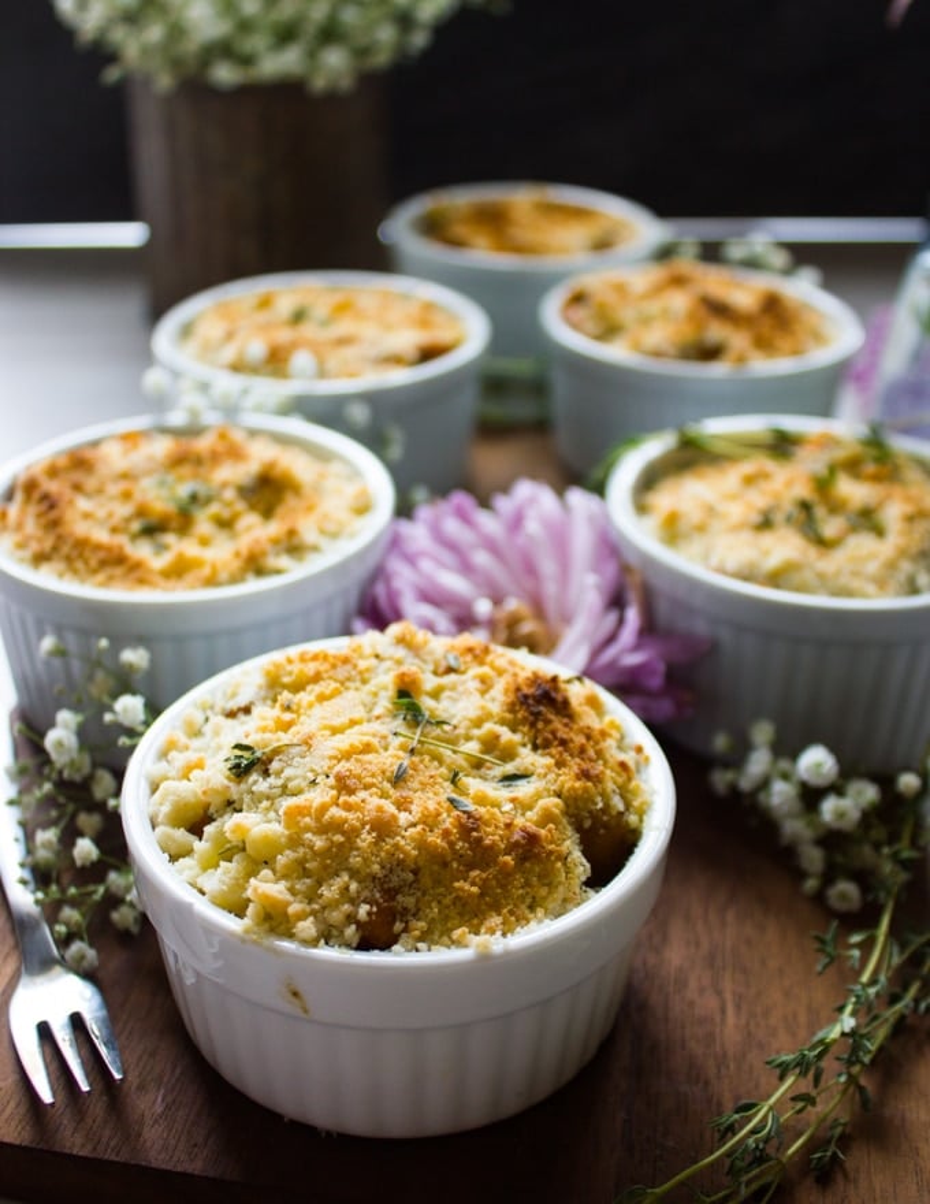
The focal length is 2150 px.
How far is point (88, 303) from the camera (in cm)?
72.1
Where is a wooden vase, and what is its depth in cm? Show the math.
Position in the image: (255, 181)
Edges: (137, 194), (386, 164)
Apparent size = sqrt((386 - 137)^2 + (194 - 164)^2) = 251 px
Actual size: about 7.7 cm
Depth = focal length * actual size / apparent size = 2150 * 7.7 / 251 = 66.0 cm
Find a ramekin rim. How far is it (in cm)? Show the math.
Position in the image: (420, 959)
Edges: (125, 832), (662, 861)
Apparent size = sqrt((662 - 125)^2 + (861 - 832)^2) = 538 px
Actual size: about 9.4 cm
Depth = focal length * actual size / apparent size = 2150 * 9.4 / 538 = 37.6 cm
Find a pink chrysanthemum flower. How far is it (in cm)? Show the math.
Position in the image: (529, 587)
Edges: (393, 530), (694, 656)
Apparent size = sqrt((694 - 393)^2 + (656 - 530)^2) = 326 px
Actual size: about 7.4 cm
Depth = focal length * actual size / apparent size = 2150 * 7.4 / 326 = 48.8 cm
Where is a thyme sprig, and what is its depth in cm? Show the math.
Position in the image: (426, 740)
Edges: (394, 708), (505, 764)
Apparent size = sqrt((505 - 394)^2 + (764 - 708)^2) = 124 px
Actual size: about 2.3 cm
Depth = focal length * actual size / apparent size = 2150 * 2.3 / 124 = 39.9 cm
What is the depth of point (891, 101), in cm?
80.0
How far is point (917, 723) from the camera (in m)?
0.47
